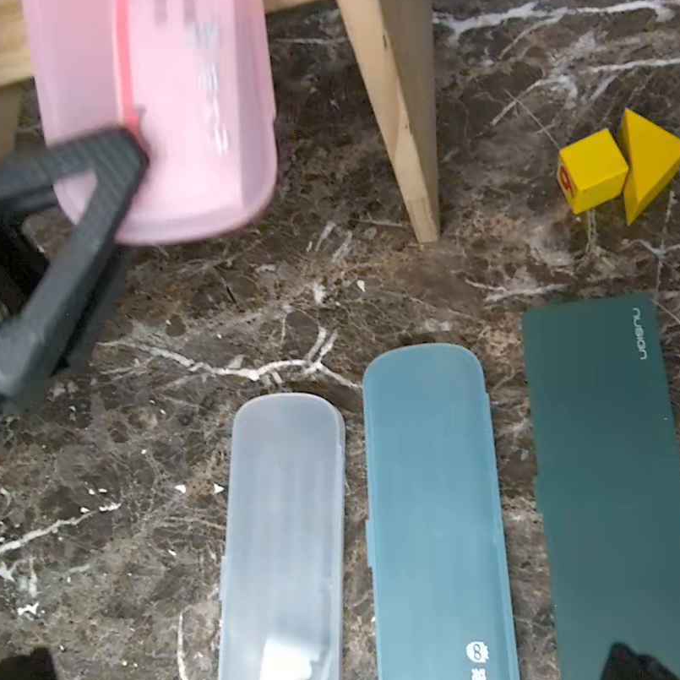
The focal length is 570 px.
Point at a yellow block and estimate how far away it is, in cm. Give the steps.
Position in the image: (590, 161)
Edge pixels: (578, 142), (605, 201)
Size in the image = √((605 - 578)² + (201 - 142)²) = 65 px
Real size ≈ 3.7 cm
Distance = focal length · real size / size in the image = 570 · 3.7 / 65 = 32.4 cm
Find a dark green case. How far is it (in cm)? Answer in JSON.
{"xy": [612, 499], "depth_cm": 29.7}
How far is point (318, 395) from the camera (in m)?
0.386
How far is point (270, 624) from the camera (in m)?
0.340
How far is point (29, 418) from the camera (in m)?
0.453
